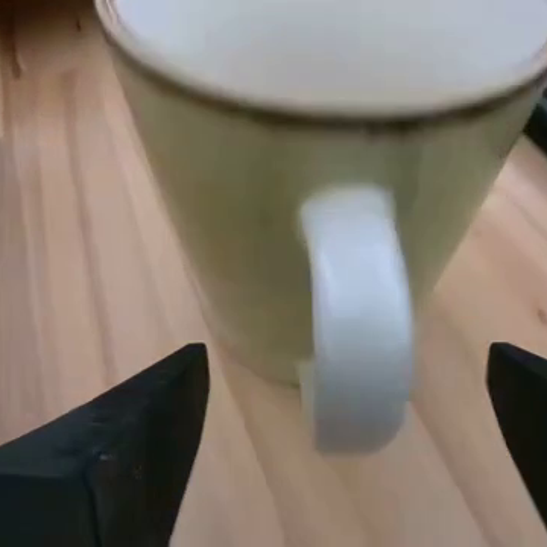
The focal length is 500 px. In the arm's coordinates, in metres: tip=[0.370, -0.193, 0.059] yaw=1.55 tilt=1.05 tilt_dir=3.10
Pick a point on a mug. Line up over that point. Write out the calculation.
Mug: pixel (333, 111)
Going straight down, the gripper lands at: (355, 359)
Gap right in the picture ≈ -0.009 m
Gap up in the picture ≈ 0.011 m
Picture right, in the arm's axes = (cos(yaw), sin(yaw)) = (cos(1.55), sin(1.55)) = (0.021, 1.000)
Picture up, in the arm's axes = (-sin(yaw), cos(yaw)) = (-1.000, 0.021)
Move = gap right × picture right + gap up × picture up = -0.009 × (0.021, 1.000) + 0.011 × (-1.000, 0.021) = (-0.011, -0.009) m
Target = tip + move = (0.370, -0.193) + (-0.011, -0.009) = (0.359, -0.202) m
Distance to move = √((-0.011)² + (-0.009)²) = 0.014 m
Lined up before the move (within 0.02 m)? 0.014 < 0.02, so yes
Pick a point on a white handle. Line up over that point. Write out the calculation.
White handle: pixel (357, 380)
Going straight down, the gripper lands at: (355, 359)
Gap right in the picture ≈ -0.005 m
Gap up in the picture ≈ -0.020 m
Picture right, in the arm's axes = (cos(yaw), sin(yaw)) = (cos(1.55), sin(1.55)) = (0.021, 1.000)
Picture up, in the arm's axes = (-sin(yaw), cos(yaw)) = (-1.000, 0.021)
Move = gap right × picture right + gap up × picture up = -0.005 × (0.021, 1.000) + (-0.020) × (-1.000, 0.021) = (0.020, -0.005) m
Target = tip + move = (0.370, -0.193) + (0.020, -0.005) = (0.390, -0.198) m
Distance to move = √(0.020² + (-0.005)²) = 0.021 m
Lined up before the move (within 0.02 m)? 0.021 ≥ 0.02, so no
